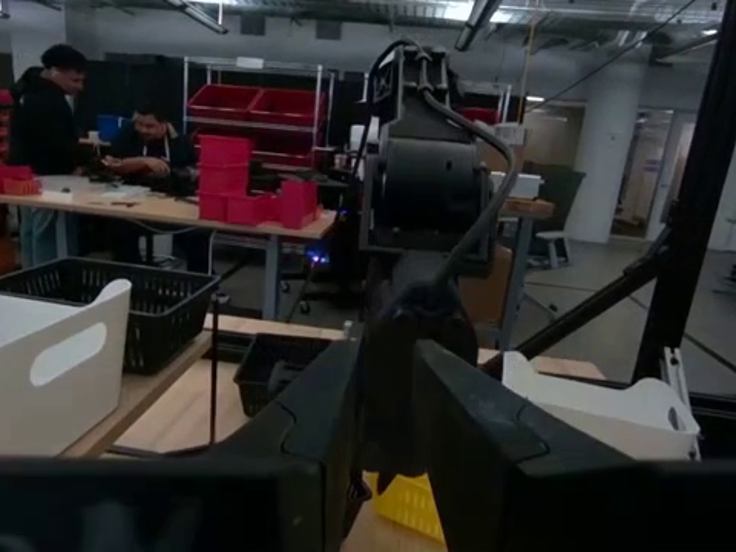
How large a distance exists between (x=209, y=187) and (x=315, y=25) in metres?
3.19

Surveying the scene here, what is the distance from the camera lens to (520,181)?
2373 millimetres

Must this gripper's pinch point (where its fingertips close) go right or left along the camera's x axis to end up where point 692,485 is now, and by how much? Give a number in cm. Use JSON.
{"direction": "right", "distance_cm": 1.8}

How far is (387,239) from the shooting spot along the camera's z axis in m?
0.31

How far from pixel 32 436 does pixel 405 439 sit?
0.20 metres

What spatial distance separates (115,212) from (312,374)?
261.0 cm

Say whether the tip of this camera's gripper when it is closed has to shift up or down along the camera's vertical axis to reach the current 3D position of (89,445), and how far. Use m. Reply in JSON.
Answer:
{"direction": "down", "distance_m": 0.079}

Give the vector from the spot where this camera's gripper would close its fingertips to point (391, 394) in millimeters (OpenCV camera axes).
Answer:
(8, 45, 162)

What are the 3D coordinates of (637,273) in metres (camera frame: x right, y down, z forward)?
(0.356, -0.003, 0.671)

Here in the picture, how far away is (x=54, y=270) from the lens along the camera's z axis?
44.7 cm

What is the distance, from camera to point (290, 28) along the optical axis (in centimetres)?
481.3

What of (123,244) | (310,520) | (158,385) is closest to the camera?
(310,520)

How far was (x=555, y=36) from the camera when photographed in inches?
196.19

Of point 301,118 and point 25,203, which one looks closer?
point 25,203

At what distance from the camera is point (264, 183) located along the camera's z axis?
3004 mm

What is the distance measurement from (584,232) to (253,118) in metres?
3.50

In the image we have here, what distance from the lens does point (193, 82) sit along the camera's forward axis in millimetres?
4710

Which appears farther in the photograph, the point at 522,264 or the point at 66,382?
the point at 522,264

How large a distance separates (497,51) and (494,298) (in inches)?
137.34

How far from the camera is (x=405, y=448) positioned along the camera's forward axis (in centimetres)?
29.1

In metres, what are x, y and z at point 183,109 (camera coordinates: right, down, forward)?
(-1.755, -1.577, 4.618)

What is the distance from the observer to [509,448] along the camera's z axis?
63 mm

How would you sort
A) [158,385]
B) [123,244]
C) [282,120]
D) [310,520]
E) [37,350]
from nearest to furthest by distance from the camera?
[310,520]
[37,350]
[158,385]
[123,244]
[282,120]

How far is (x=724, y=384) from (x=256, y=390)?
3256mm

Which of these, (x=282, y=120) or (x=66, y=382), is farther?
(x=282, y=120)

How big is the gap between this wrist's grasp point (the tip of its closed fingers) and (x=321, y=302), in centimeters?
343.0

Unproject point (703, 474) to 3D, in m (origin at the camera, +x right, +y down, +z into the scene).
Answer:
(0.024, 0.014, 0.037)
